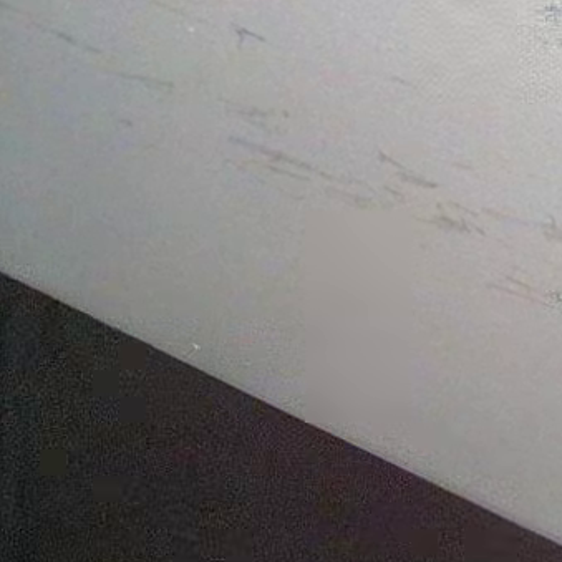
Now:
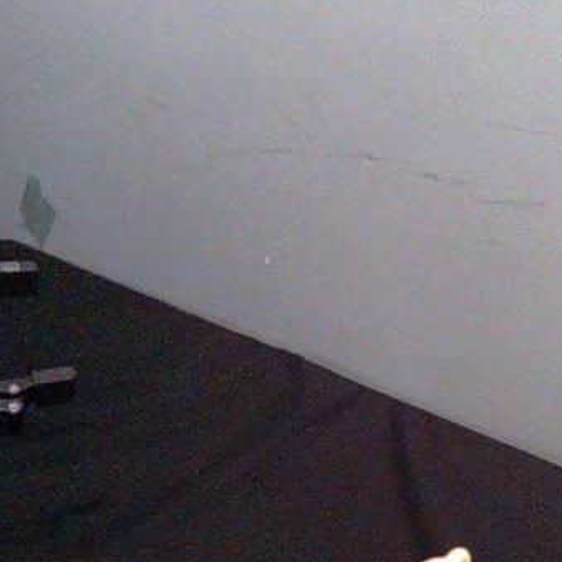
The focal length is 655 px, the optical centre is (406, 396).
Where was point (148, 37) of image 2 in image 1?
out of view
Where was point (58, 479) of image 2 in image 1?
out of view
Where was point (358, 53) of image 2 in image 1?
out of view
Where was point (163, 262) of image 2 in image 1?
out of view
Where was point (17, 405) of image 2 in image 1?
out of view
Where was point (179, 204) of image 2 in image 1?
out of view
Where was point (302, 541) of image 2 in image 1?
out of view
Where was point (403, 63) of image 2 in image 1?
out of view
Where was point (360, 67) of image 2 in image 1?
out of view
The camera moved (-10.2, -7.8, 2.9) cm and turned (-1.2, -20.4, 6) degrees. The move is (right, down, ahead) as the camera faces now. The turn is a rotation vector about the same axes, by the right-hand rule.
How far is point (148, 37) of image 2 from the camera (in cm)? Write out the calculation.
In image 1: out of view, so can't triangulate
Depth by eye: about 52.0 cm
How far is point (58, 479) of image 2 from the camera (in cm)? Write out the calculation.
In image 1: out of view, so can't triangulate
Depth by eye: about 41.9 cm
